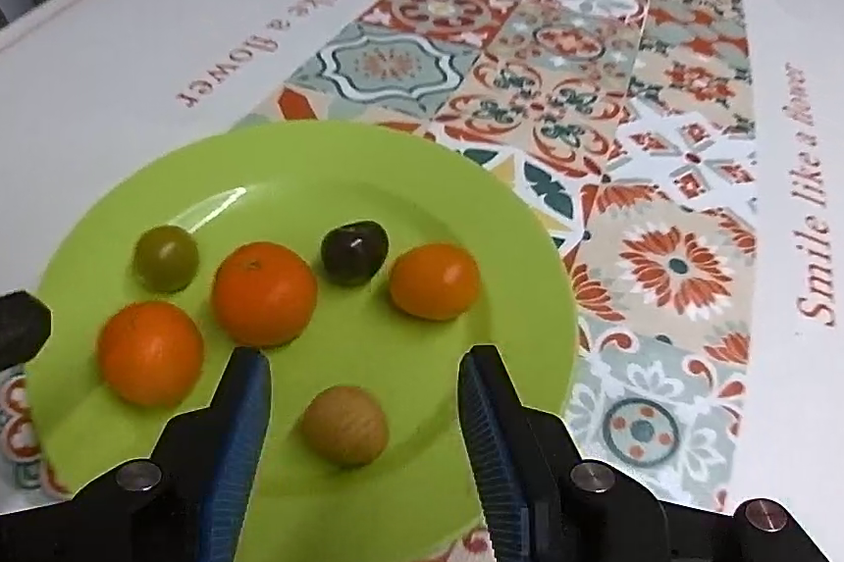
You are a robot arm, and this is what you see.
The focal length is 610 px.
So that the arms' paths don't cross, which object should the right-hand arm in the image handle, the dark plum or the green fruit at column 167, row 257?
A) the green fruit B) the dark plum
B
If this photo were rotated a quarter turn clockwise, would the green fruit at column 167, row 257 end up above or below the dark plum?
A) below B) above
B
